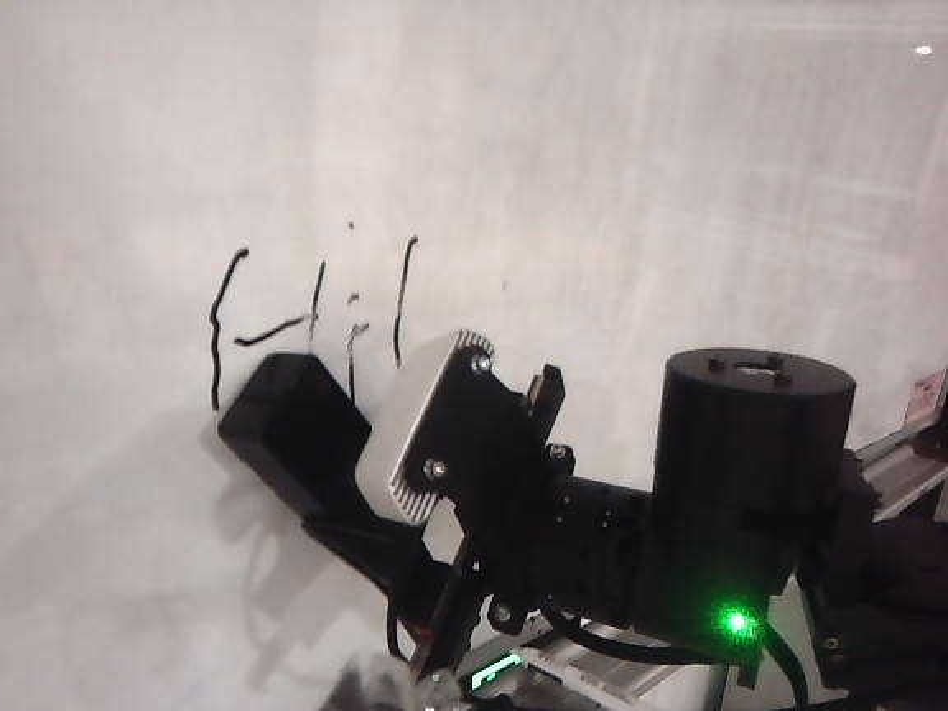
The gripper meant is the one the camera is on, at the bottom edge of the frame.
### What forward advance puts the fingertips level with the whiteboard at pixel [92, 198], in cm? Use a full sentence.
Along the tool axis, the whiteboard at pixel [92, 198] sits beyond the tool tip by 21.2cm.

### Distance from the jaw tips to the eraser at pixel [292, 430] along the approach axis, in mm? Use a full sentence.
The axial distance from the jaws to the eraser at pixel [292, 430] is 215mm.

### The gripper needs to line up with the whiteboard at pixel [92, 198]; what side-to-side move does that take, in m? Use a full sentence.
The left/right displacement of the whiteboard at pixel [92, 198] relative to the tool tip is 0.119m left.

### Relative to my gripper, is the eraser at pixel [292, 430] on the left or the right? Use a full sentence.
To bring the tool in line with the eraser at pixel [292, 430], nudge it left.

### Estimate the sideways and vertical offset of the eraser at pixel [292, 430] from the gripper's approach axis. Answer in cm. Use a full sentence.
The sideways and vertical offset from the gripper's axis to the eraser at pixel [292, 430] is 5.6cm left and 9.2cm down.

